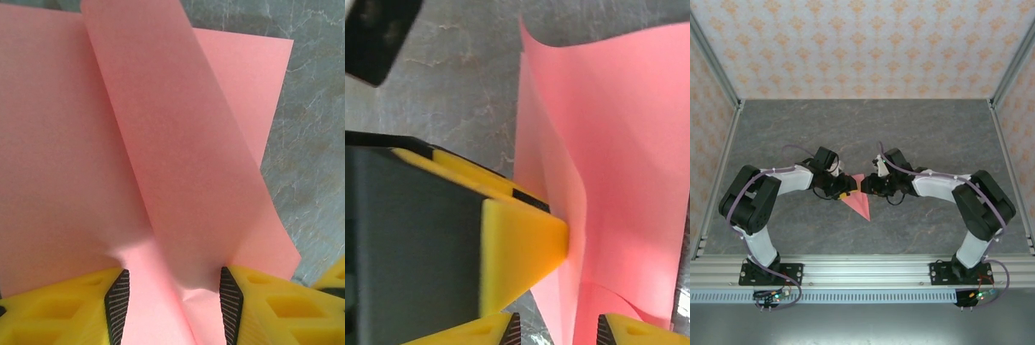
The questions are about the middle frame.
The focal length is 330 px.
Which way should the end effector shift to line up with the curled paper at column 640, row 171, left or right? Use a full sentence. Horizontally, the curled paper at column 640, row 171 is offset from the gripper to the right.
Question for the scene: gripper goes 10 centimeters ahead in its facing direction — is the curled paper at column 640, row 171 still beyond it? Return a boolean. false
